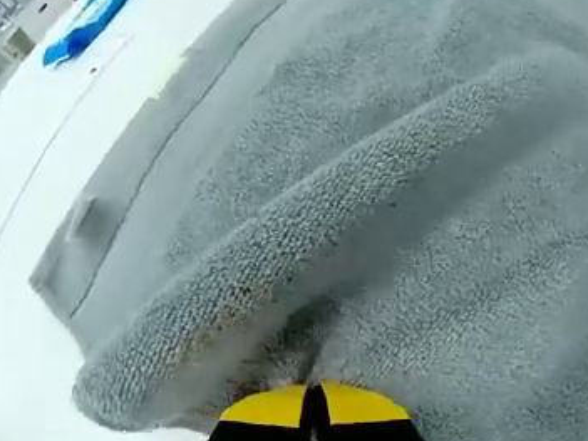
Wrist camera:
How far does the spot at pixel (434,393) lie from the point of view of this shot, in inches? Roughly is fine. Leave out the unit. 4
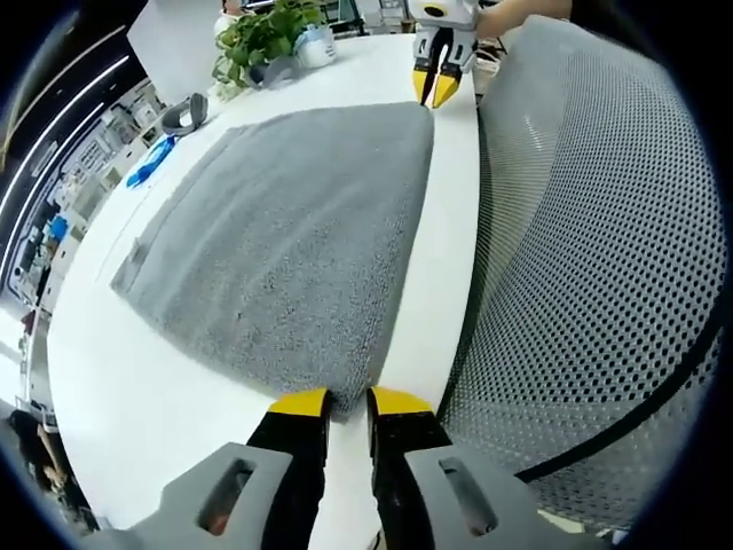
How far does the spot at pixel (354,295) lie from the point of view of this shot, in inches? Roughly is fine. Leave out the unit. 6
